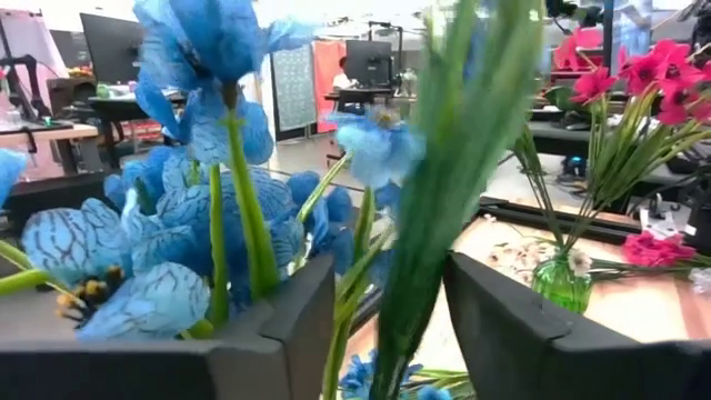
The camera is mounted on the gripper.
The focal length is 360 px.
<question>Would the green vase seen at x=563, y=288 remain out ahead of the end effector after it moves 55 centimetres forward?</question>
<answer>No.</answer>
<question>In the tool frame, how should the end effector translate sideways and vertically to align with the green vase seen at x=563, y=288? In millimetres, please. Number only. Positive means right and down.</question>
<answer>(+240, +191)</answer>
